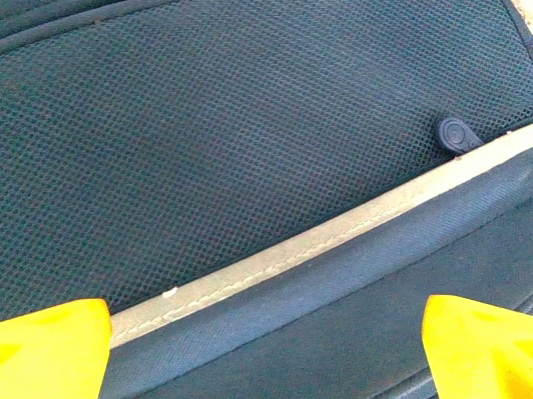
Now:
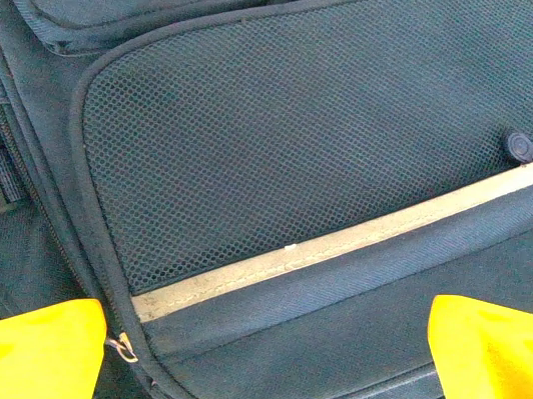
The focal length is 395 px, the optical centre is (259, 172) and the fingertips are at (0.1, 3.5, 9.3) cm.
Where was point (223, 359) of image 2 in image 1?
out of view
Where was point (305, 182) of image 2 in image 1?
[189, 209]
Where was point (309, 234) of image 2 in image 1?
[195, 273]
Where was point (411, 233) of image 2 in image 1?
[319, 258]
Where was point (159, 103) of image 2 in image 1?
out of view
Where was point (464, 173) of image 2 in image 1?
[387, 175]
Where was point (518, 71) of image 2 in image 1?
[451, 42]
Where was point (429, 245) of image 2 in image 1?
[344, 269]
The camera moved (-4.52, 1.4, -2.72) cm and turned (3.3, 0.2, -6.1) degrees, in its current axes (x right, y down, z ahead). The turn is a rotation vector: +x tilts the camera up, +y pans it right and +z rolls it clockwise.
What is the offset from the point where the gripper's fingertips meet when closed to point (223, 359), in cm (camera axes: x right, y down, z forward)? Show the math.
In image 1: out of view, so can't triangulate
Depth ≈ 13.9 cm
Right of the camera = (x - centre x) · depth / focal length = (223 - 259) · 13.9 / 395 = -1.3 cm
Down from the camera = (y - centre y) · depth / focal length = (359 - 172) · 13.9 / 395 = 6.6 cm
From the fingertips = (right, down, depth) - fingertips = (-1.3, 6.6, 13.9) - (0.1, 3.5, 9.3) = (-1.4, 3.1, 4.6) cm
Between the fingers? no
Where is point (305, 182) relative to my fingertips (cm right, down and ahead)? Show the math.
In image 1: (189, 209)
Lens distortion: small
Without the rotation = (189, 209) rotated by (-3.3, -0.2, 6.1) degrees = (182, 224)
Shift in x = 182 - 305 = -123 px
Pixels from centre = 182 - 259 = -77 px
Depth = (focal length · move right - pixels from centre · move ahead) / shift = (395 · (-4.52) - (-77) · (-2.72)) / (-123) = (-1785.4 - 209.44) / (-123) = -1994.84 / (-123) = 16.2 cm
Right of the camera = (x - centre x) · depth / focal length = (305 - 259) · 16.2 / 395 = 1.9 cm
Down from the camera = (y - centre y) · depth / focal length = (182 - 172) · 16.2 / 395 = 0.4 cm
From the fingertips = (right, down, depth) - fingertips = (1.9, 0.4, 16.2) - (0.1, 3.5, 9.3) = (1.8, -3.1, 6.9) cm
Between the fingers? no
